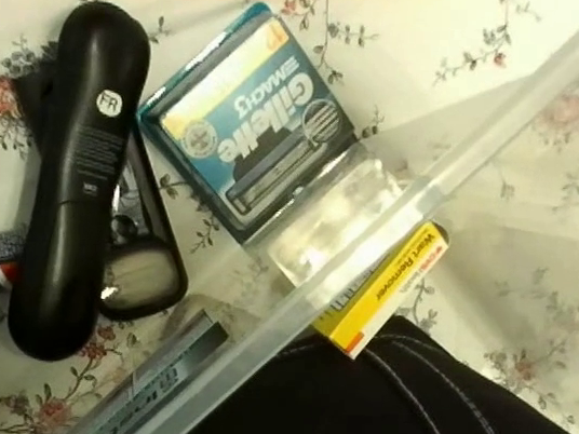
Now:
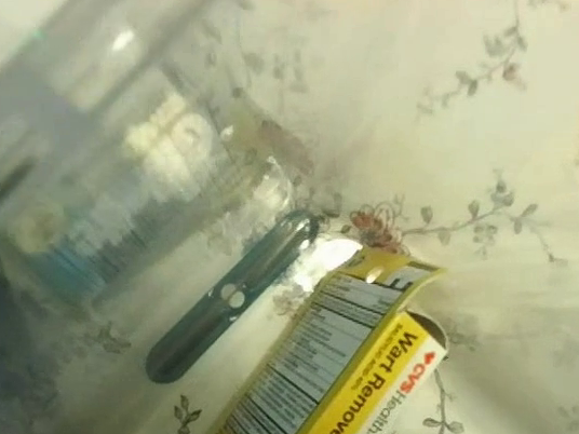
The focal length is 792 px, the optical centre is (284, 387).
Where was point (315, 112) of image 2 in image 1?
[370, 72]
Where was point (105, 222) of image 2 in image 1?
[242, 143]
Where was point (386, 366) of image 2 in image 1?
[415, 253]
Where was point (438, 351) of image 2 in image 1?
[443, 245]
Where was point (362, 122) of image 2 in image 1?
[398, 82]
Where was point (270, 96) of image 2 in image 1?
[342, 57]
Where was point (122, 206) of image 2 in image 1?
[254, 133]
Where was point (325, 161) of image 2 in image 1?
[371, 106]
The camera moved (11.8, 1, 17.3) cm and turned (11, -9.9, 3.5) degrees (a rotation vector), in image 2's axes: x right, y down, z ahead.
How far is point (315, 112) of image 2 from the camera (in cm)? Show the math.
In image 1: (370, 72)
Lens distortion: small
With the camera's turn undone = (370, 72) rotated by (-11, 9.9, -3.5) degrees = (489, 222)
Parallax in x = 489 - 315 = 174 px
Pixels from centre = 489 - 284 = 205 px
Depth = (focal length × move right - pixels from centre × move ahead) / parallax = (792 × 11.8 - 205 × 17.3) / 174 = (9345.6 - 3546.5) / 174 = 5799.1 / 174 = 33.3 cm
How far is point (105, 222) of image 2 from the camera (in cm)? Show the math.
In image 1: (242, 143)
Lens distortion: small
With the camera's turn undone = (242, 143) rotated by (-11, 9.9, -3.5) degrees = (369, 300)
Parallax in x = 369 - 105 = 264 px
Pixels from centre = 369 - 284 = 85 px
Depth = (focal length × move right - pixels from centre × move ahead) / parallax = (792 × 11.8 - 85 × 17.3) / 264 = (9345.6 - 1470.5) / 264 = 7875.1 / 264 = 29.8 cm
